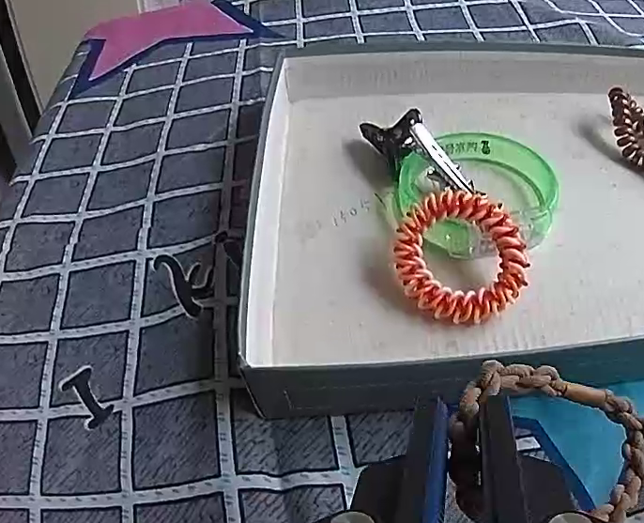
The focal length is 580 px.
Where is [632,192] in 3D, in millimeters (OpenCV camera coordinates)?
(156, -36, 263)

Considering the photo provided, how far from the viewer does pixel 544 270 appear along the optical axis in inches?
9.25

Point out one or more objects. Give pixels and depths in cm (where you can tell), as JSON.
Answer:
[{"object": "tray", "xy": [557, 354]}, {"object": "orange coil hair tie", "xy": [459, 256]}, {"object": "braided bracelet", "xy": [633, 449]}, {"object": "dark metal clip", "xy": [403, 139], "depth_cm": 27.6}, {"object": "clear green bangle", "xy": [515, 176]}]

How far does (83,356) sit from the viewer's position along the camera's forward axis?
238mm

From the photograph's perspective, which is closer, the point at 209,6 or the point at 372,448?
the point at 372,448

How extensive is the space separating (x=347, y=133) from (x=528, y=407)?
180 mm

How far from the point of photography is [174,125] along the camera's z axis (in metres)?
0.342

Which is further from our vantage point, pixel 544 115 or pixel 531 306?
pixel 544 115

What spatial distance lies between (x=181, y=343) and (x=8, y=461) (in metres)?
0.093

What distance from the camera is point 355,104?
1.088 feet

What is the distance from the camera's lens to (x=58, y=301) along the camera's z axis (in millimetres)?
260

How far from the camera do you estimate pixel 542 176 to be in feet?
0.860

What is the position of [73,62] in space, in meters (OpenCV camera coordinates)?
(-0.208, -0.155, 0.419)

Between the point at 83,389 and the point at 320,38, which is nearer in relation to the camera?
the point at 83,389

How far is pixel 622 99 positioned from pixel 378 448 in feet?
0.749

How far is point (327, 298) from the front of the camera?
9.42 inches

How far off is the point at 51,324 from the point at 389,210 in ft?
0.557

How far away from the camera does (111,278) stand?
26.5cm
